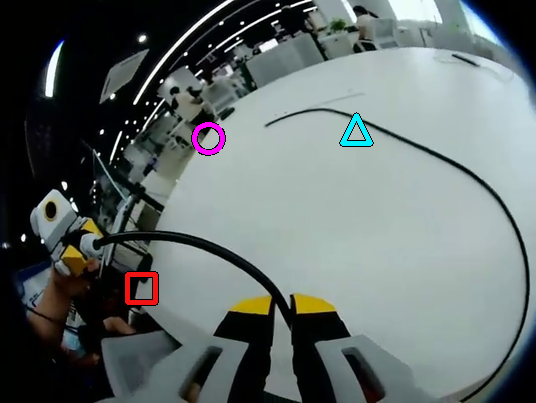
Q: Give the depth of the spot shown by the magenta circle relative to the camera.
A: Around 78.1 cm.
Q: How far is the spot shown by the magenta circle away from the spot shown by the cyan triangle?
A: Straight line: 72.5 cm.
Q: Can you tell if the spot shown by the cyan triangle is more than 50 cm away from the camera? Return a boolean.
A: false
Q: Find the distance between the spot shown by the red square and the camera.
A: Somewhere near 39.8 cm.
